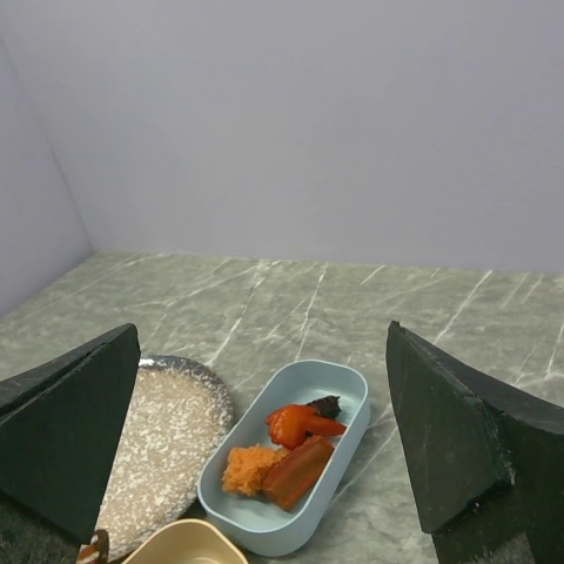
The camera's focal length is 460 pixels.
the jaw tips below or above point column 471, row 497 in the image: above
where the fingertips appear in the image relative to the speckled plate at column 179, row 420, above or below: above
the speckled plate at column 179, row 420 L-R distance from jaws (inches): 4 to the left
